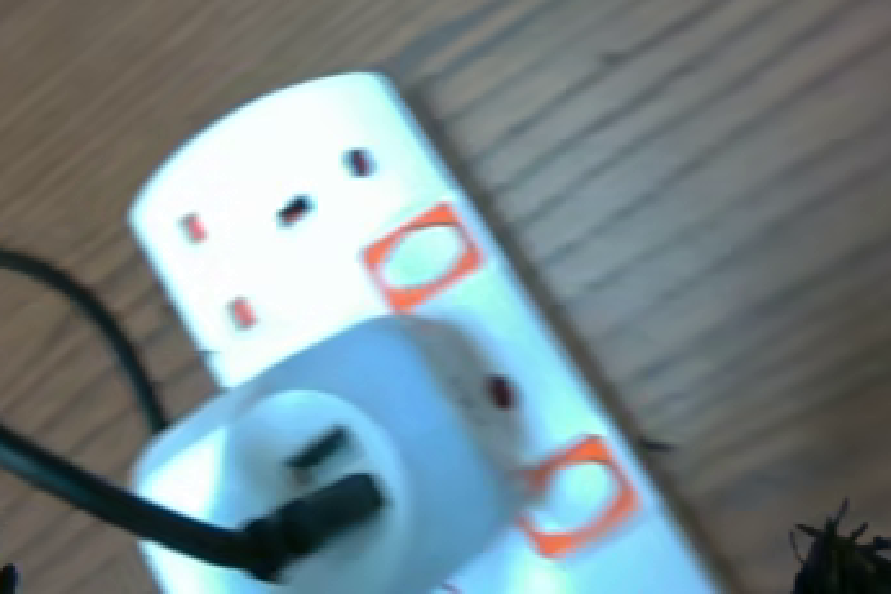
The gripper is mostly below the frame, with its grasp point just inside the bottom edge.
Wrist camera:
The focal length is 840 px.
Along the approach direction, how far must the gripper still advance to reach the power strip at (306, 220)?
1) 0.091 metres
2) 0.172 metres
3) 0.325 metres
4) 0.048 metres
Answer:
1) 0.091 metres
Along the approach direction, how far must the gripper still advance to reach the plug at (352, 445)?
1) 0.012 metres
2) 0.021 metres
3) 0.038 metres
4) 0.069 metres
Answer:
3) 0.038 metres
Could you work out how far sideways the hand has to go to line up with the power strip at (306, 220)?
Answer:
left: 0.019 metres
